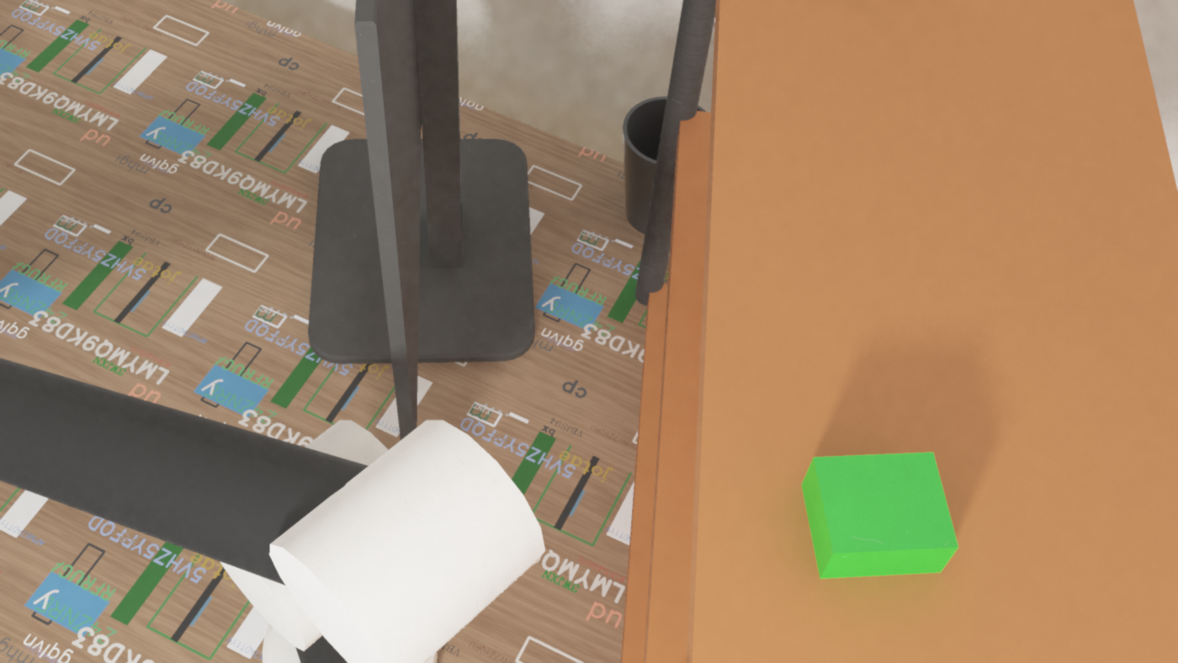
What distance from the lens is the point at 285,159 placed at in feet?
3.480

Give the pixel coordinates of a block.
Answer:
(878, 515)

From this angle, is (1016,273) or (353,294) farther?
(353,294)

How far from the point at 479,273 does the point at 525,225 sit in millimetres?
61

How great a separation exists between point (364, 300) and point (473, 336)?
3.49 inches

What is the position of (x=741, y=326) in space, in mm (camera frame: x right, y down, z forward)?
(61, -2, 507)

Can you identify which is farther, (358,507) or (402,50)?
(402,50)

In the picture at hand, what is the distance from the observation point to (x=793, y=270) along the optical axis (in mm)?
525

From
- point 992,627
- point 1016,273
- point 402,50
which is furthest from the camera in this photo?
point 402,50

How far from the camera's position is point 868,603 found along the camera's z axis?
0.444 meters

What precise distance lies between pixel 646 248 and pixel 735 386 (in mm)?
464

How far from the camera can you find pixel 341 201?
1.026m

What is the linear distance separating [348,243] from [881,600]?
25.57 inches

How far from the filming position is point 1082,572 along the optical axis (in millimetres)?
456

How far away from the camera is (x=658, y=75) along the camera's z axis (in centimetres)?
112.3

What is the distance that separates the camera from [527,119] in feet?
4.084

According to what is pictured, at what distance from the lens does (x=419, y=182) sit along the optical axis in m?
0.848

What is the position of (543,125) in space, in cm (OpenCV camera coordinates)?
(-4.5, -20.0, 124.2)
